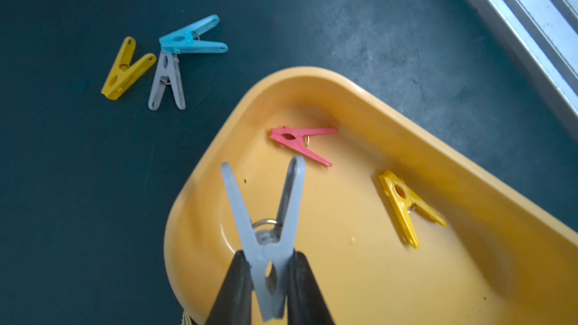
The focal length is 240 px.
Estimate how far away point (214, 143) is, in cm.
14.9
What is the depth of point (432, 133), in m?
0.20
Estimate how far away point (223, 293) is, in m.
0.07
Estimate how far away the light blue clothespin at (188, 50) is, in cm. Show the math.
True size ≈ 9.6 cm
Edge pixels: (148, 106), (215, 14)
Size in pixels = √((215 − 148)² + (106 − 14)²) = 114 px
Distance = focal length × true size / size in pixels = 240 × 9.6 / 114 = 20.2 cm
